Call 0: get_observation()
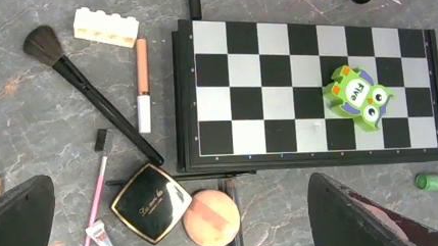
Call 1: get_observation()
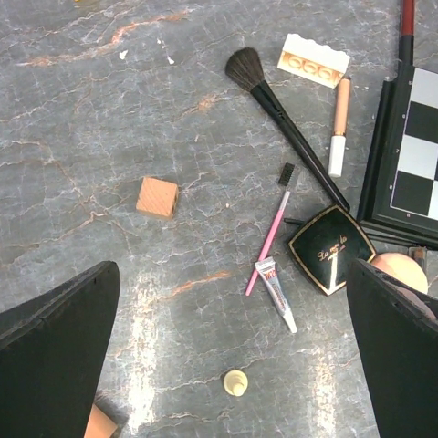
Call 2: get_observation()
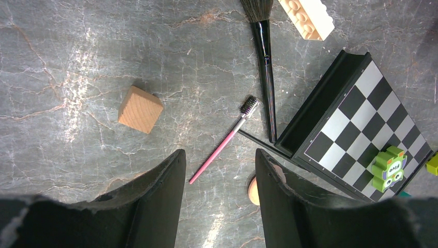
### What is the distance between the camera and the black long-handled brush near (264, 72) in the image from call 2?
The black long-handled brush near (264, 72) in the image from call 2 sits about 9.9 in away.

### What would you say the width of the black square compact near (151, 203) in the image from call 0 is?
Around 2.6 in across.

